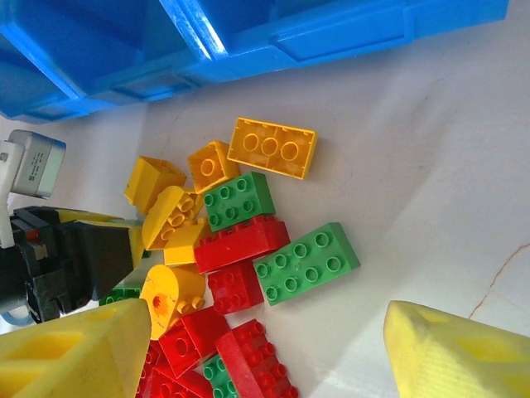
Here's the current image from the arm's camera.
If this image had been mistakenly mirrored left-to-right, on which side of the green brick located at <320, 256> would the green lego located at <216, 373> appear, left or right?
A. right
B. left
A
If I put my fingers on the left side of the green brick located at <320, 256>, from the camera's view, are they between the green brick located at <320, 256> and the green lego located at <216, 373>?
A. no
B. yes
B
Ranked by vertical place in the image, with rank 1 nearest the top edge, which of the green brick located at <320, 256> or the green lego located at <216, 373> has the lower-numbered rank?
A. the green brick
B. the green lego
A
